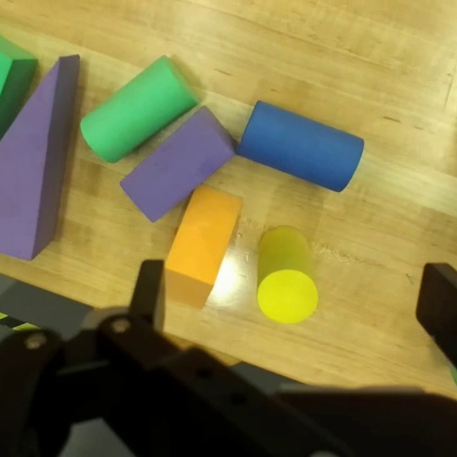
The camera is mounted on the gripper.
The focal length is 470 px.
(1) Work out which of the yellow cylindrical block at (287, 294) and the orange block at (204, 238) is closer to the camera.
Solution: the yellow cylindrical block
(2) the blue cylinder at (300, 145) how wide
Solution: about 3.6 cm
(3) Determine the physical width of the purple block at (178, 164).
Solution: about 3.7 cm
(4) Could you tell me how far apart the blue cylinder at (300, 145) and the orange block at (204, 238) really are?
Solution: about 9.0 cm
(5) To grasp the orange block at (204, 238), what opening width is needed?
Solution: about 3.7 cm
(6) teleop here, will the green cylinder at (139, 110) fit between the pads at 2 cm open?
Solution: no
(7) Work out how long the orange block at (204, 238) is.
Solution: about 9.2 cm
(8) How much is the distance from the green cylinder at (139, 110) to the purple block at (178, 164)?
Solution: about 4.3 cm
